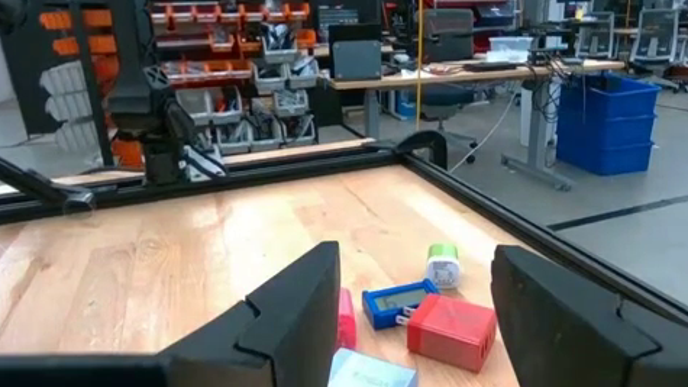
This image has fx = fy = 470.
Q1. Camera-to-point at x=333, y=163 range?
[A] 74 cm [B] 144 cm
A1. [A]

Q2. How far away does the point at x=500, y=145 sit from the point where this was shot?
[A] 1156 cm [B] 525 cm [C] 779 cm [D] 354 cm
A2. [D]

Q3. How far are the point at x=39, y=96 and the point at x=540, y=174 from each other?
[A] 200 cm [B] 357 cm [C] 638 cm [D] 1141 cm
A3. [B]

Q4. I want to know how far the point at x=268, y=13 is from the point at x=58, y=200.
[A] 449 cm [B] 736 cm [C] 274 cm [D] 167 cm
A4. [D]

